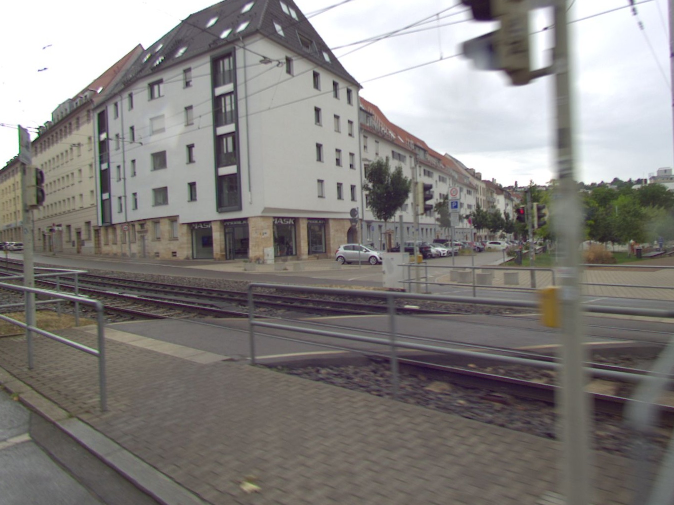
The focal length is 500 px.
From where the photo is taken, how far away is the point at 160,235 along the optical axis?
1762 inches

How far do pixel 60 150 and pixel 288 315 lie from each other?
65.2 m

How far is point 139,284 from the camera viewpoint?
23279mm

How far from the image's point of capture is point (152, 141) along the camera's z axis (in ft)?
146

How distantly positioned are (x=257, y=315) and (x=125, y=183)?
138 ft

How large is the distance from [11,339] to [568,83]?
8.52 m

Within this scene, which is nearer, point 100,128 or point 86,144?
point 100,128

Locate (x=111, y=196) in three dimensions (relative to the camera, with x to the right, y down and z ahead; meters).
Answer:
(-23.13, -5.56, 51.86)

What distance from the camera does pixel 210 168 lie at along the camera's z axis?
39.8 meters

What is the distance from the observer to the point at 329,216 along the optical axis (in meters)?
44.2

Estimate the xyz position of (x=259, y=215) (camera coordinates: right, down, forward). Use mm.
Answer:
(-5595, -2608, 36520)

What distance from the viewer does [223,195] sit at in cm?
3940

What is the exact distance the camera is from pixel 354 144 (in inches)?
1922

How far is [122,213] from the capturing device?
49729 mm

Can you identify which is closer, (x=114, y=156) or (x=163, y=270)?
(x=163, y=270)

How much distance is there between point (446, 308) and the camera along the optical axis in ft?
40.6

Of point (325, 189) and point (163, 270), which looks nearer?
point (163, 270)

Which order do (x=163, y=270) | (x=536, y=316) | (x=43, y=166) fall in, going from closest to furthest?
(x=536, y=316), (x=163, y=270), (x=43, y=166)

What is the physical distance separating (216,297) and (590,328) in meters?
11.5

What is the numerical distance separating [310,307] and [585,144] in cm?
1146

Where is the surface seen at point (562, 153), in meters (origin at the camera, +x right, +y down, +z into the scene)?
(1.08, -0.46, 2.35)

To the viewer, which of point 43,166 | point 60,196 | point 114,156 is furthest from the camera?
point 43,166

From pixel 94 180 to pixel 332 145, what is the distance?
28.8m
